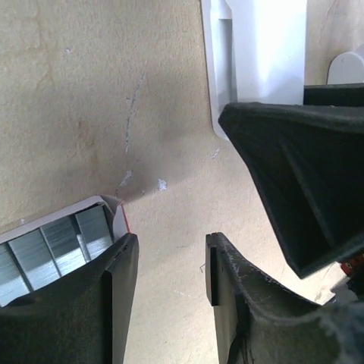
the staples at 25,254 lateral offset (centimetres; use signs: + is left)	+6.2
